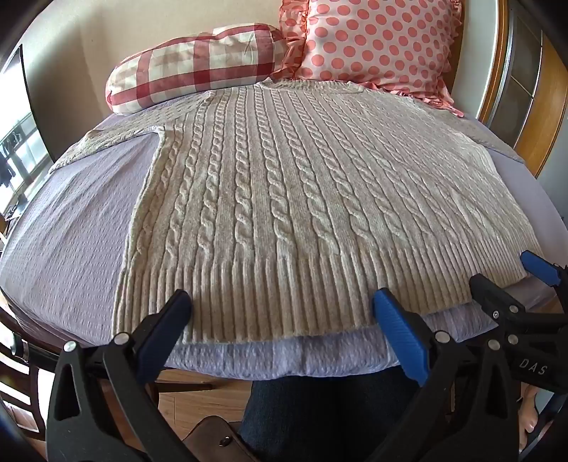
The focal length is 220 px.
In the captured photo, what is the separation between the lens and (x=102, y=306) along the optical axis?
0.109 metres

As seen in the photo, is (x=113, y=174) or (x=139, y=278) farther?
(x=113, y=174)

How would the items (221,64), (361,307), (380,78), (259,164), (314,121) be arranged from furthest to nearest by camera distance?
(380,78) > (221,64) > (314,121) > (259,164) > (361,307)

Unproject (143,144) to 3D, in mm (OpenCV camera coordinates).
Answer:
(-200, -126, 248)

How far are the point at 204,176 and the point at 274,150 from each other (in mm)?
73

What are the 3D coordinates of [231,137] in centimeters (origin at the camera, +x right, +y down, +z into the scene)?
(-5.8, -10.6, 22.4)

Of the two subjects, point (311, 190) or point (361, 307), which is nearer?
point (361, 307)

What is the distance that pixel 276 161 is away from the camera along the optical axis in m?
0.192

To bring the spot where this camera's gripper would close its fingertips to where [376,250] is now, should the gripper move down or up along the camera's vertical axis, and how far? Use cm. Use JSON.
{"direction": "up", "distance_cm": 2.3}

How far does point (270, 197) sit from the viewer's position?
0.534 ft

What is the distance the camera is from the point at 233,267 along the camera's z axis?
125mm

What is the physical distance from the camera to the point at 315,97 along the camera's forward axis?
1.072ft

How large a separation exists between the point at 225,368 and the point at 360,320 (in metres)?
0.076

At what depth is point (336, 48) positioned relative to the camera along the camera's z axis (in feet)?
1.098

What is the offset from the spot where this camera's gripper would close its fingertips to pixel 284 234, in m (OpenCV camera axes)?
(0.001, -0.033, 0.008)

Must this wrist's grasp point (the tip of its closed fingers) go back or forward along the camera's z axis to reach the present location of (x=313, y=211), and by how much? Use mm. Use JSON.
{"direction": "forward", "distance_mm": 22}

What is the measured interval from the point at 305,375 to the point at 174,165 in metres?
0.209

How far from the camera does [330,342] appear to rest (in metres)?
0.102

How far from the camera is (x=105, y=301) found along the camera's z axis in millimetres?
112

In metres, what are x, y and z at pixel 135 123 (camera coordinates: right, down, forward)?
(-0.274, -0.201, 0.300)

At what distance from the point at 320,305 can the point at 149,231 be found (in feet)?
0.420

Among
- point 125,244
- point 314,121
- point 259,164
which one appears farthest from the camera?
point 314,121

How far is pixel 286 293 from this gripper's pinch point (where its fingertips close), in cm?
1.5

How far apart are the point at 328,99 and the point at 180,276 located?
0.350 meters

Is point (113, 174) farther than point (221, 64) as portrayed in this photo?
No

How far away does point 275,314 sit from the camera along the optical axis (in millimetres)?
108

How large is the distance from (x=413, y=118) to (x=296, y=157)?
0.266m
